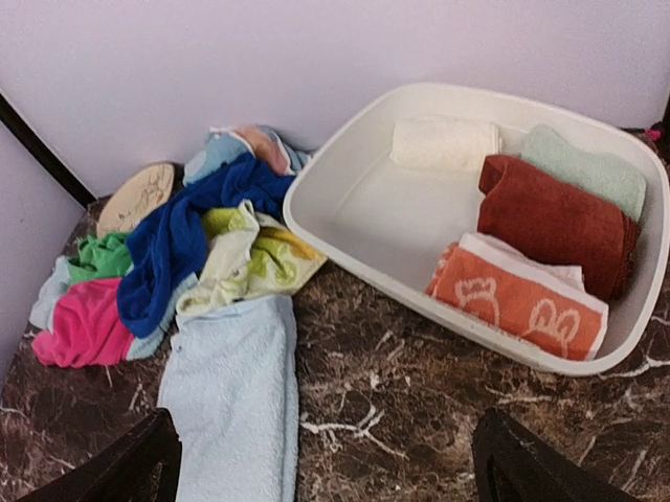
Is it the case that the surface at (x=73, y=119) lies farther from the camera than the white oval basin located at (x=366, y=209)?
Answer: Yes
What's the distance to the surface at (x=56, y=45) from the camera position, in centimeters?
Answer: About 42.3 cm
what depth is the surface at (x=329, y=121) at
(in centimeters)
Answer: About 51.1 cm
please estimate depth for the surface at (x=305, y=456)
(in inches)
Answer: About 11.3 in
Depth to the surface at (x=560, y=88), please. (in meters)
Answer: About 0.384 m
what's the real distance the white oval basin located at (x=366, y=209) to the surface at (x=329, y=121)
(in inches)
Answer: About 7.1 in
